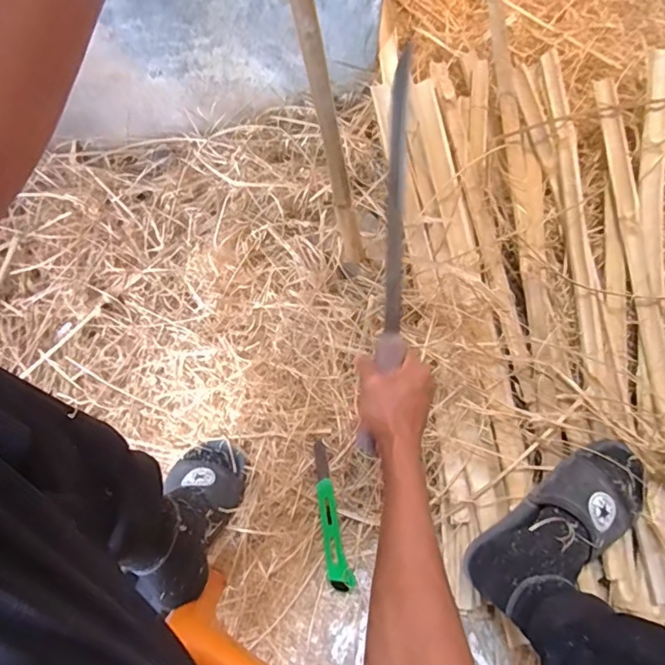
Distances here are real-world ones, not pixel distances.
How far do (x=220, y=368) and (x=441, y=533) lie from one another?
38.9 cm

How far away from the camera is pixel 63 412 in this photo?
374 mm

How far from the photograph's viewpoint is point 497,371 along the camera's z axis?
0.679 metres

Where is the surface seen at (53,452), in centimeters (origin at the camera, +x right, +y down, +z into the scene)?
(-18.1, 7.8, 32.7)

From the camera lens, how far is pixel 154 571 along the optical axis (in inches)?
19.87

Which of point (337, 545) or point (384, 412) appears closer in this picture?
point (384, 412)

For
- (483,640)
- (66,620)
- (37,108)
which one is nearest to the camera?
(37,108)

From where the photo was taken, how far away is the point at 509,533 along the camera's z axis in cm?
61.3

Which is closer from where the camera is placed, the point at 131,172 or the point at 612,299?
the point at 612,299

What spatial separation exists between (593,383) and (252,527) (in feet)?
1.644

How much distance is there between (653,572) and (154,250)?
83.6 centimetres

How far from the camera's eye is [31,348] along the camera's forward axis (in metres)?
0.775

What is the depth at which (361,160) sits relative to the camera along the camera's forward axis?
0.818 metres

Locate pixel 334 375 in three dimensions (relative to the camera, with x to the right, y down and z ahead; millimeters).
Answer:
(3, 60, 701)

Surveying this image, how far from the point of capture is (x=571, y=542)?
0.557 meters

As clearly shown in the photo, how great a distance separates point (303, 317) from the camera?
750 mm

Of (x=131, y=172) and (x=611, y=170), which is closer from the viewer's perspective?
(x=611, y=170)

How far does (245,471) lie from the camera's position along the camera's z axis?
0.703 metres

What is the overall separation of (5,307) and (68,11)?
29.96 inches

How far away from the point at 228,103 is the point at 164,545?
0.675 m

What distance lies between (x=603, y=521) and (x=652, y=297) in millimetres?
307

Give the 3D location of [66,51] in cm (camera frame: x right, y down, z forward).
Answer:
(-9.5, -10.0, 17.9)

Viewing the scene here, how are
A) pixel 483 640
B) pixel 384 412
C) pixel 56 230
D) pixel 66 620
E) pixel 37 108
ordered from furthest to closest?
pixel 56 230
pixel 483 640
pixel 384 412
pixel 66 620
pixel 37 108
